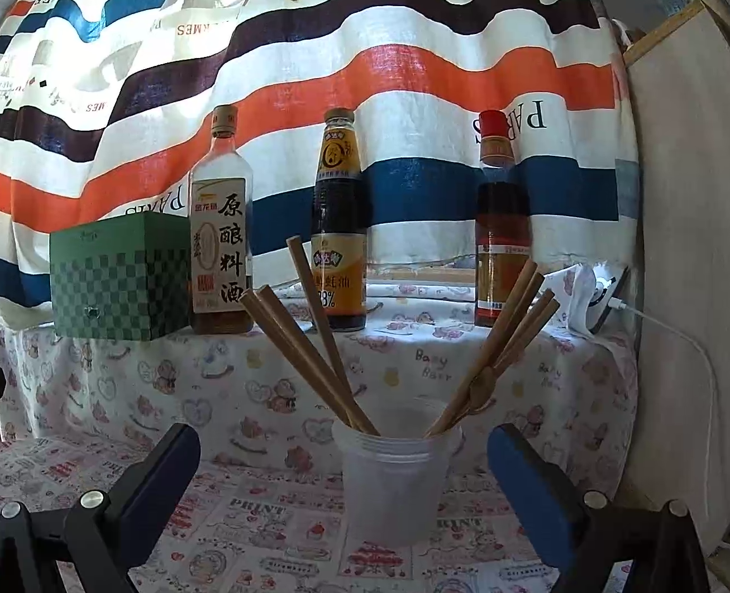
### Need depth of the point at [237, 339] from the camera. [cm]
Around 32.0cm.

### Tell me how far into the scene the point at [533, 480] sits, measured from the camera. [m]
Depth: 0.073m.

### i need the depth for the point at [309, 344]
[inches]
Approximately 8.0in.

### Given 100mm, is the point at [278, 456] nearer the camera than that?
No.

